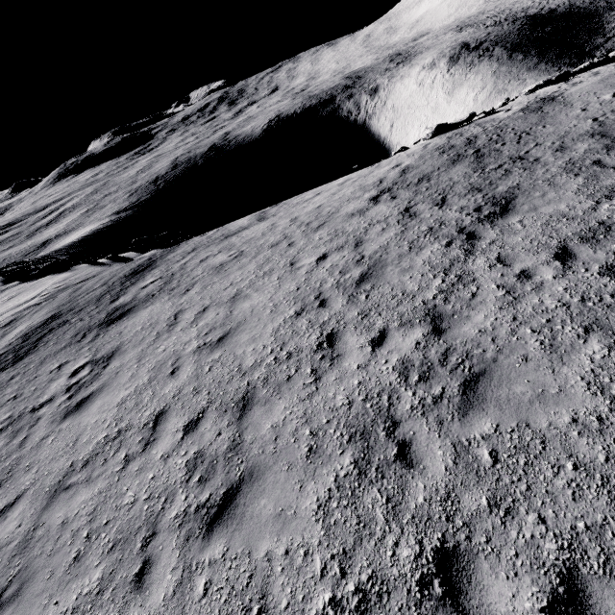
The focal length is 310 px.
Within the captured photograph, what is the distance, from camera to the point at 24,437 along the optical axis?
25.6 feet

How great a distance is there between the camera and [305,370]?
627cm

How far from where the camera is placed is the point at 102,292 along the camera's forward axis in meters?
14.2

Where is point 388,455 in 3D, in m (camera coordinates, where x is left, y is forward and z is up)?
(-1.18, 4.47, -2.16)

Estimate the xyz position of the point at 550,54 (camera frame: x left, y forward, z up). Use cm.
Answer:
(-4350, 5512, 4539)

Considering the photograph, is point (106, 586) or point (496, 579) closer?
point (496, 579)

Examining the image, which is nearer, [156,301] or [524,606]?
[524,606]

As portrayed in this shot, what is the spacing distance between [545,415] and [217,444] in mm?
5193

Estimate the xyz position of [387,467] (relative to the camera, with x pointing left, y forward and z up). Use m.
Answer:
(-1.14, 4.36, -2.27)

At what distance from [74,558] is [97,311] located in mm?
9815

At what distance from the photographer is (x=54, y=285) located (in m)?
18.6

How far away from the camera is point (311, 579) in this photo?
3.70 metres

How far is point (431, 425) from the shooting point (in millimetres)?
4586

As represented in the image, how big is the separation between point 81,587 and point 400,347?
6278 millimetres

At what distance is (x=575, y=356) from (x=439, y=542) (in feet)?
11.1

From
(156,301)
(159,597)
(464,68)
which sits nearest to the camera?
(159,597)

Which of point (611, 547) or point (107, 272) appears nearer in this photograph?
point (611, 547)

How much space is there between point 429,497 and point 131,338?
9413 mm

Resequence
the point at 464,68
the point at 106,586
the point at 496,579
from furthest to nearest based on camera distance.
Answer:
the point at 464,68
the point at 106,586
the point at 496,579

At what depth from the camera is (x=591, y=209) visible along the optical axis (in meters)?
6.96

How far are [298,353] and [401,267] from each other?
3425mm

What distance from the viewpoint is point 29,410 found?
8672 mm

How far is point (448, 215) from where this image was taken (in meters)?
8.88
